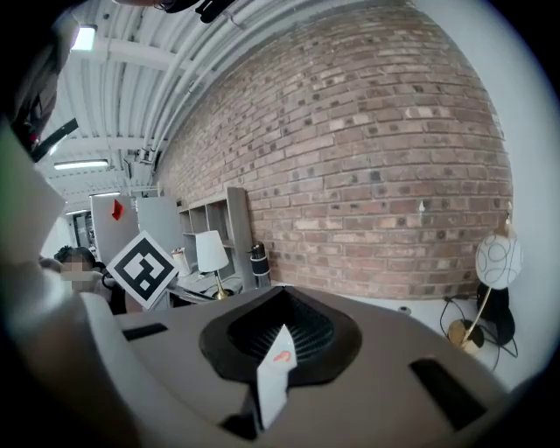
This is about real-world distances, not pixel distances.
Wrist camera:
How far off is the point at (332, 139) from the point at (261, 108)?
Roughly 49 cm.

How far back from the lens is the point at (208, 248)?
Roughly 57 cm.

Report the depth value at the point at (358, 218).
Roughly 49 cm.

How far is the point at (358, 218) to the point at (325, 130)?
Roughly 39 cm.

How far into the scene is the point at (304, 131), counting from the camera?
Roughly 53 cm.

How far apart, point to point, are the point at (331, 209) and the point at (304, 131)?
Roughly 38 cm.

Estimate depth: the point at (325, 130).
Roughly 49 cm.

